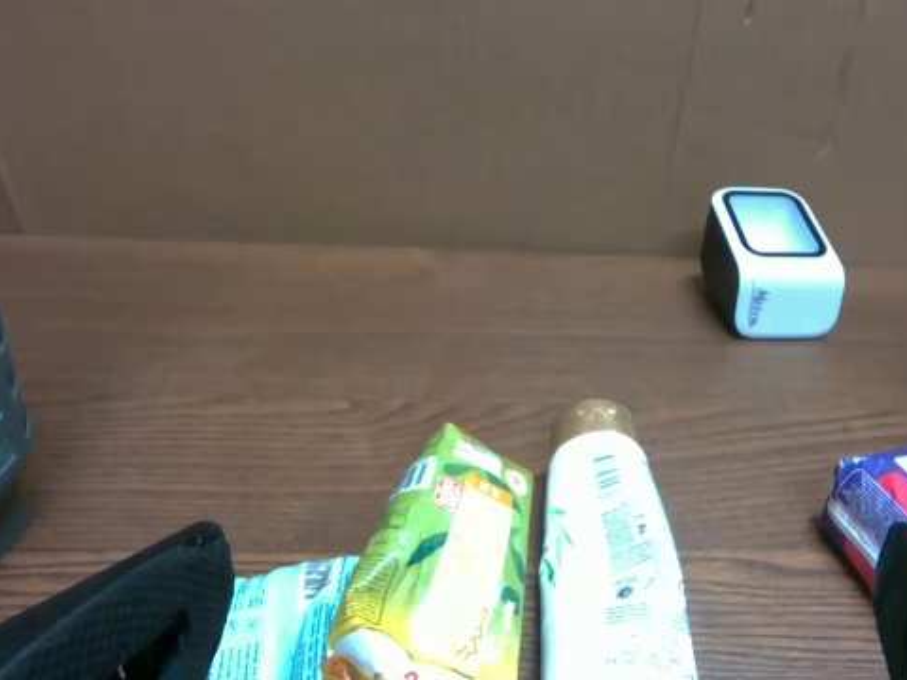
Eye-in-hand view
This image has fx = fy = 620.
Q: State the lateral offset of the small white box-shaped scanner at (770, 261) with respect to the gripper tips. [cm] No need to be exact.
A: right: 18
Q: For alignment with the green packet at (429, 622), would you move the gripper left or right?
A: left
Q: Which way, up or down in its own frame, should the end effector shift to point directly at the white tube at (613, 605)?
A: down
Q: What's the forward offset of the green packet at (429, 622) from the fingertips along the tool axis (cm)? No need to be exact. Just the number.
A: 8
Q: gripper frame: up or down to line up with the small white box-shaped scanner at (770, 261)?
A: down
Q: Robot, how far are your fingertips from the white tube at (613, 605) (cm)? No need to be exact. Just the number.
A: 16
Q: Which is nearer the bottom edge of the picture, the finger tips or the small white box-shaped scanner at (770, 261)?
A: the finger tips
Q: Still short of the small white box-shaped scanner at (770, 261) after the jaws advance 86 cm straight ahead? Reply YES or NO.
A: NO
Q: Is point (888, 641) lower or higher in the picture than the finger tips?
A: lower
